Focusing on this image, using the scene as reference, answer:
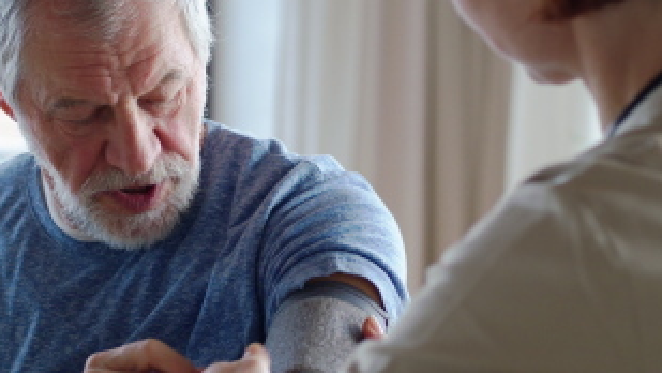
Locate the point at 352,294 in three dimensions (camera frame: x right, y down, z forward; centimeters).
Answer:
(2, 10, 133)

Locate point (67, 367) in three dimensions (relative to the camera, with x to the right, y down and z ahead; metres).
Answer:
(-0.28, 0.19, 1.52)

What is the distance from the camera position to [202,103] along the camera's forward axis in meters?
1.58

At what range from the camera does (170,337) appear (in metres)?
1.48

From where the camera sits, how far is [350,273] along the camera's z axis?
1343mm

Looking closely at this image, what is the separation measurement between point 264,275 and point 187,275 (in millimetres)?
101

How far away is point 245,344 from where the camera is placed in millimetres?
1444

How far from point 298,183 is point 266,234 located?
0.25 ft

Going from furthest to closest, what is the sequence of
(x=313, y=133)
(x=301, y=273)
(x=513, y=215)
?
(x=313, y=133), (x=301, y=273), (x=513, y=215)

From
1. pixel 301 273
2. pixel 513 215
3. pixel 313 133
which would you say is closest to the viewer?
pixel 513 215

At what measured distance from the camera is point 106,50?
149 cm

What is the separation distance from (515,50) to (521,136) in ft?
5.95

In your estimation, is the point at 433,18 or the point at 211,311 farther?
the point at 433,18

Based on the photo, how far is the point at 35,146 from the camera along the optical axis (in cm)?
160

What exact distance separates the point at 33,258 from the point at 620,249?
88cm

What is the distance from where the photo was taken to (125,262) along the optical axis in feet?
5.07

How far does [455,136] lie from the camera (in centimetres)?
311

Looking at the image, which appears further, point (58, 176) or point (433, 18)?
point (433, 18)

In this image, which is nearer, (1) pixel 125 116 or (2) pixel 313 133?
(1) pixel 125 116

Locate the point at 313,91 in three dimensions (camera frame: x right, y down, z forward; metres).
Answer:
(-0.04, -0.20, 3.06)

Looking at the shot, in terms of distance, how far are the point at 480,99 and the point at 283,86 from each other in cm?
43

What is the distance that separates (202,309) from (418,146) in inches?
64.8

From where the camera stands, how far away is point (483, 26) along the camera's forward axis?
3.39 ft
